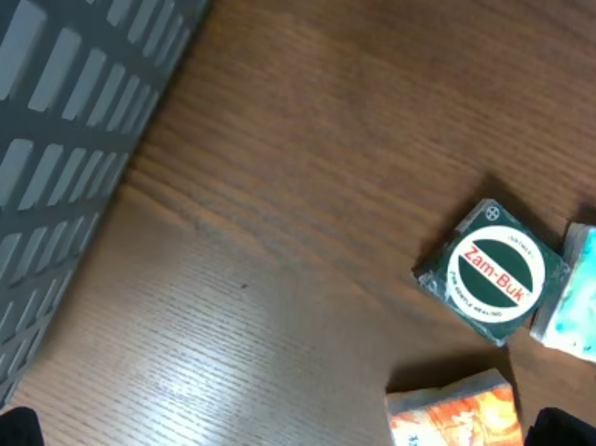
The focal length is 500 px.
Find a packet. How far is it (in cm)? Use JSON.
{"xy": [453, 422], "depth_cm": 28.9}
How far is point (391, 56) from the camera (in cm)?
30.2
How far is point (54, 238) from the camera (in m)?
0.245
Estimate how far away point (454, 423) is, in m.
0.289
